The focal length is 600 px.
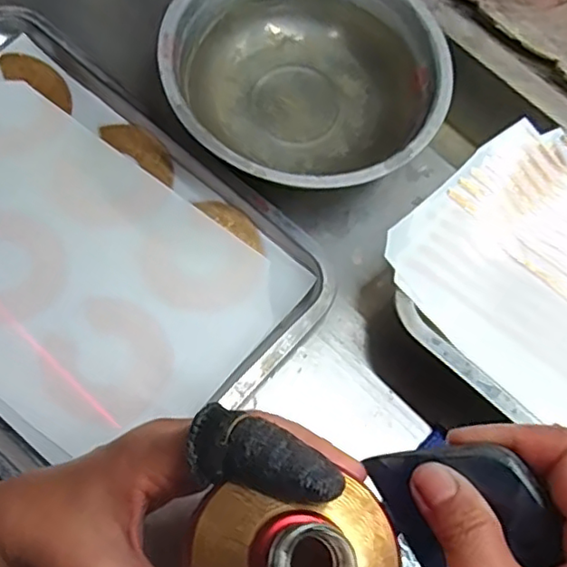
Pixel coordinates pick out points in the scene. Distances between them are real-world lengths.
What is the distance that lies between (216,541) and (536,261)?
0.994ft

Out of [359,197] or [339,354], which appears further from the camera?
[359,197]

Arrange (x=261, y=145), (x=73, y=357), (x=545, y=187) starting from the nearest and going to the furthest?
(x=73, y=357), (x=545, y=187), (x=261, y=145)

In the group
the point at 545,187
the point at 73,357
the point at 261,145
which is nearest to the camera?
the point at 73,357

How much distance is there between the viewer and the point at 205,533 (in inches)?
7.81

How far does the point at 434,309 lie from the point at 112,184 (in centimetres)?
24.2

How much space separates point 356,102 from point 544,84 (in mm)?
137

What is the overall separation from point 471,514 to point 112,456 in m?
0.143

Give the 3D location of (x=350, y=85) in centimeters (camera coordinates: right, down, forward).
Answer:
(4.9, -14.9, 51.6)

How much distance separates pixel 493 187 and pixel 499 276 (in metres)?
0.061

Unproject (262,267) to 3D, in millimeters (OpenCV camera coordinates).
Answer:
(-17, -8, 436)

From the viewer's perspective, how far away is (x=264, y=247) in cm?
44.1

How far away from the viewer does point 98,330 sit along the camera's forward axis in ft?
1.318

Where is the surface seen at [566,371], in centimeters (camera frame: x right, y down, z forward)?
(17.3, 5.8, 38.6)

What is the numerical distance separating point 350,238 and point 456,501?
0.919ft

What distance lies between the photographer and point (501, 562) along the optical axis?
7.73 inches

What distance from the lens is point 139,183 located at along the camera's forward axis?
1.474 feet

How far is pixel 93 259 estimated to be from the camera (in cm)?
42.1

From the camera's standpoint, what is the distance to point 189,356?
0.404 metres

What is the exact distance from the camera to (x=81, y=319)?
0.402m

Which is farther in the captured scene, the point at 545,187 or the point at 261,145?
the point at 261,145

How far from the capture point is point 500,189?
42.7 centimetres

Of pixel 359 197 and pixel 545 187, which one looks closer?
pixel 545 187
